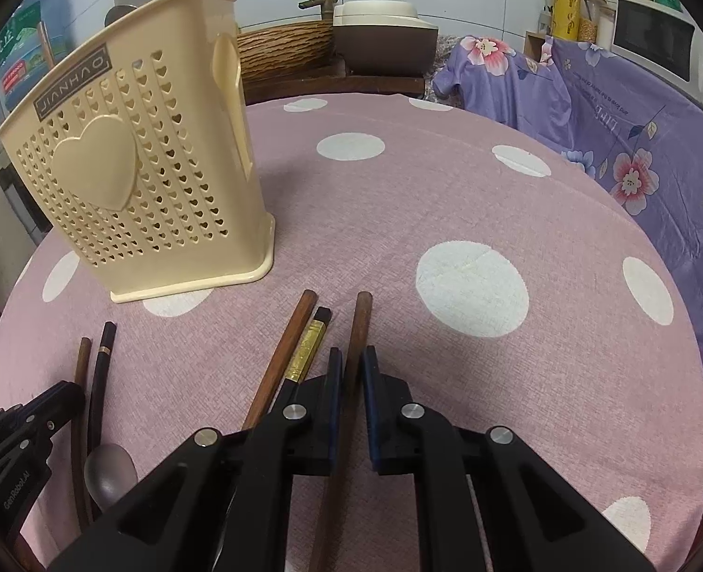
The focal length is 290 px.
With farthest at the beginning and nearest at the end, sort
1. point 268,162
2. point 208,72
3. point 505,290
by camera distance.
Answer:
point 268,162 → point 505,290 → point 208,72

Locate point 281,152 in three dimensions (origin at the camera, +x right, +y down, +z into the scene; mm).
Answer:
(-73, -138, 270)

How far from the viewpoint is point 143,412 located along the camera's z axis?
0.113 meters

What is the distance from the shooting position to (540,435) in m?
0.099

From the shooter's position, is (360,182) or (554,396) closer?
(554,396)

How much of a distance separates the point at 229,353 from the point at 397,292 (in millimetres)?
95

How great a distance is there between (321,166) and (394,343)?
180 mm

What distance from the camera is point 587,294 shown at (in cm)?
14.4

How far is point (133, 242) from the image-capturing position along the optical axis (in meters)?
0.127

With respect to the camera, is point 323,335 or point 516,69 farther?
point 516,69

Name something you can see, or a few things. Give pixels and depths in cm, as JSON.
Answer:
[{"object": "round brown chopstick", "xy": [361, 318], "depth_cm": 14.3}]

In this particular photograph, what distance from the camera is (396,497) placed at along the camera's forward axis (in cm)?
9.2

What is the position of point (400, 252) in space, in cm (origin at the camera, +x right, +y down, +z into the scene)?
(3.0, -2.0, 17.2)

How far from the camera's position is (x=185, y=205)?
118 millimetres

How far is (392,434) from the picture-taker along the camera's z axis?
0.235 feet

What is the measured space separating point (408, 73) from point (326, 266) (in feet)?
1.910

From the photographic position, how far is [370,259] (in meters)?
0.170
